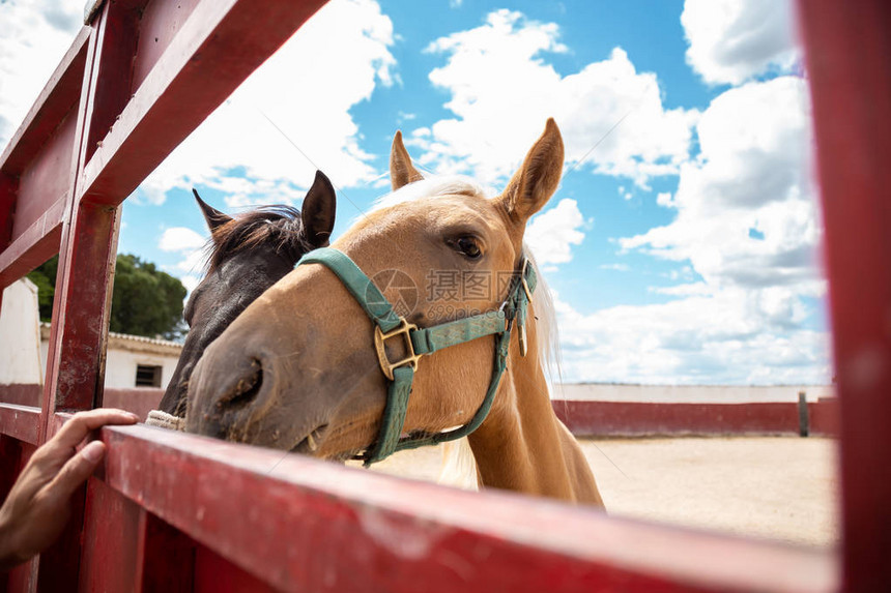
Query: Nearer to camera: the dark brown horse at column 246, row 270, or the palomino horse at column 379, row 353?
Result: the palomino horse
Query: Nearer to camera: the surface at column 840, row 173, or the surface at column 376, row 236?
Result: the surface at column 840, row 173
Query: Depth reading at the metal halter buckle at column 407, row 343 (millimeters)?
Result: 824 millimetres
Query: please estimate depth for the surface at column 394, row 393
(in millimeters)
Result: 801 millimetres
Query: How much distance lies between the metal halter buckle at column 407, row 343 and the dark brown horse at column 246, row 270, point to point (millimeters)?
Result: 599 millimetres
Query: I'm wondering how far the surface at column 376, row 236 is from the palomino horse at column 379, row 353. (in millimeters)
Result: 183 millimetres
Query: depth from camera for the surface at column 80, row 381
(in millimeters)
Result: 866 millimetres
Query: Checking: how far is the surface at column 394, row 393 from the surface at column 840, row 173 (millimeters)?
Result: 593 millimetres
